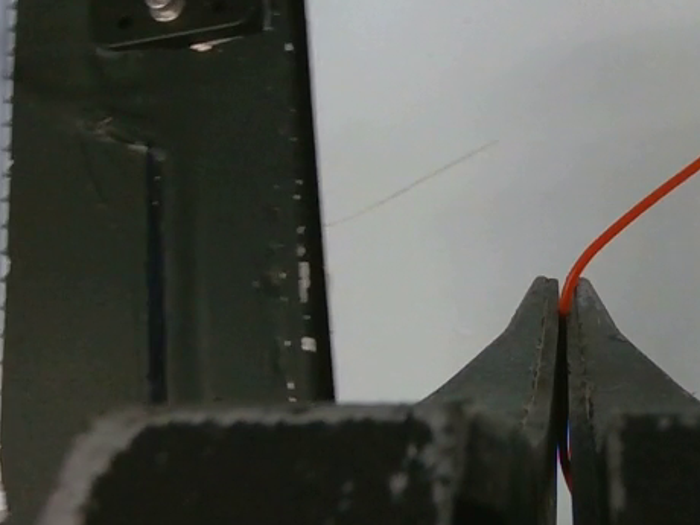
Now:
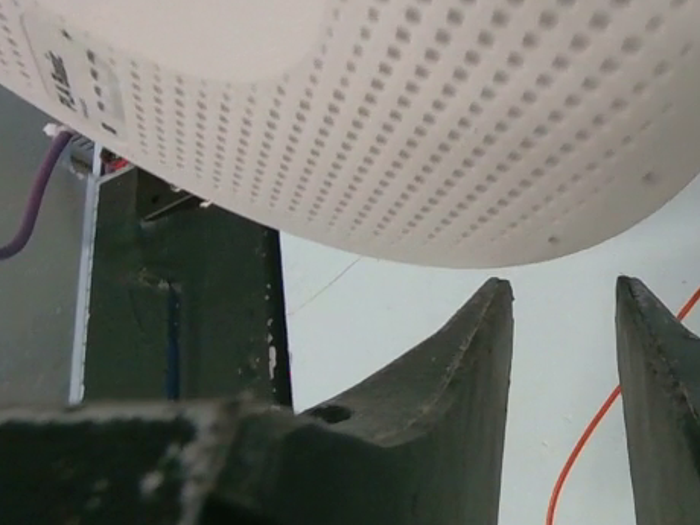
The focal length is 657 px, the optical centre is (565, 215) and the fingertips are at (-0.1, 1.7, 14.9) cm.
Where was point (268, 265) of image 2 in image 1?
[299, 155]
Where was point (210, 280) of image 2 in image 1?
[211, 156]
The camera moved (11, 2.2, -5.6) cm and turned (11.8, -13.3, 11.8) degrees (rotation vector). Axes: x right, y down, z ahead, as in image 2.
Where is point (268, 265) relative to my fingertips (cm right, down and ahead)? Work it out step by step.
Match in image 1: (299, 155)
Lens distortion: small
With the camera's turn undone = (299, 155) rotated by (-11.8, 13.3, -11.8) degrees = (469, 328)
Shift in x = 469 - 268 = 201 px
Pixels from centre = 469 - 565 = -96 px
Depth = (focal length * move right - pixels from centre * move ahead) / shift = (657 * 11 - (-96) * (-5.6)) / 201 = (7227 - 537.6) / 201 = 6689.4 / 201 = 33.3 cm
Right of the camera ≈ -15.2 cm
Down from the camera ≈ 2.5 cm
From the fingertips = (right, down, depth) - fingertips = (-15.2, 2.5, 33.3) - (-0.1, 1.7, 14.9) = (-15.1, 0.8, 18.4) cm
Between the fingers? no
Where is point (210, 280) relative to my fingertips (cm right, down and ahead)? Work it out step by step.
Match in image 1: (211, 156)
Lens distortion: small
With the camera's turn undone = (211, 156) rotated by (-11.8, 13.3, -11.8) degrees = (394, 344)
Shift in x = 394 - 210 = 184 px
Pixels from centre = 394 - 565 = -171 px
Depth = (focal length * move right - pixels from centre * move ahead) / shift = (657 * 11 - (-171) * (-5.6)) / 184 = (7227 - 957.6) / 184 = 6269.4 / 184 = 34.1 cm
Right of the camera ≈ -18.6 cm
Down from the camera ≈ 3.4 cm
From the fingertips = (right, down, depth) - fingertips = (-18.6, 3.4, 34.1) - (-0.1, 1.7, 14.9) = (-18.5, 1.7, 19.2) cm
Between the fingers? no
